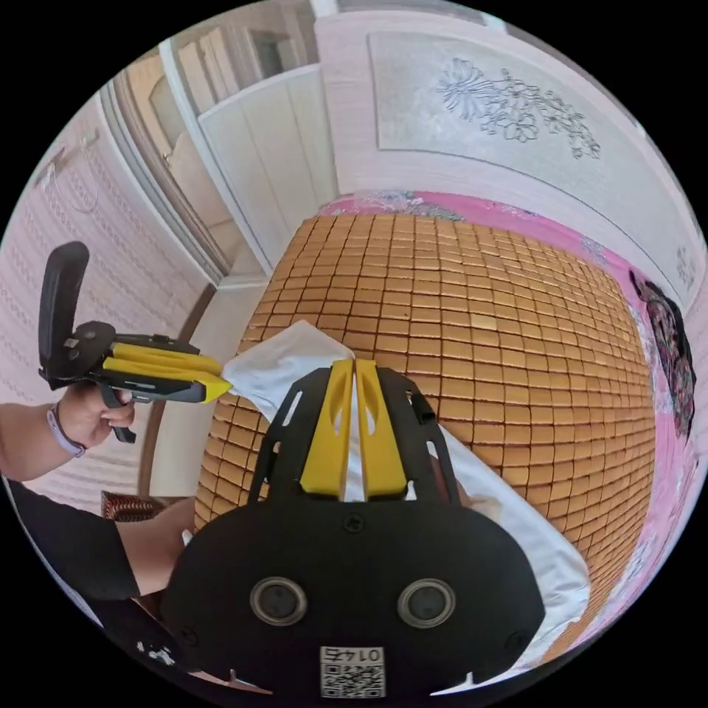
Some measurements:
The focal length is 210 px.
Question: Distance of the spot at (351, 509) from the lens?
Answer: Around 4.7 centimeters.

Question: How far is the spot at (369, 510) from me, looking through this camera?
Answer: The camera is 4.7 centimeters from the spot at (369, 510).

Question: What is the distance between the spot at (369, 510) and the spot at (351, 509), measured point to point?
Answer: roughly 0.5 centimeters

